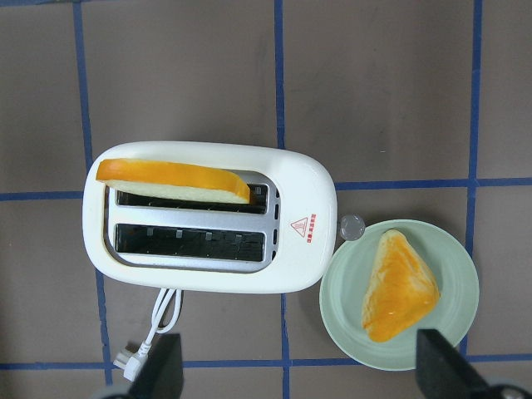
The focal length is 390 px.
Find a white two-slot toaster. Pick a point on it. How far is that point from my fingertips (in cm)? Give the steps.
Where the fingertips would meet: pixel (296, 338), depth: about 16.0 cm
White two-slot toaster: pixel (270, 245), depth: about 33.6 cm
Ahead = object depth - fingertip depth = 33.6 - 16.0 = 17.6 cm
Right of the fingertips: about -0.9 cm
Down from the fingertips: about -1.8 cm
Total distance = sqrt(ahead^2 + right^2 + down^2) = sqrt(17.6^2 + (-0.9)^2 + (-1.8)^2) = 17.7 cm
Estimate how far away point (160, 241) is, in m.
0.37
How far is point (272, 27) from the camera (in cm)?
46.6
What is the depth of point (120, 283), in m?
0.52
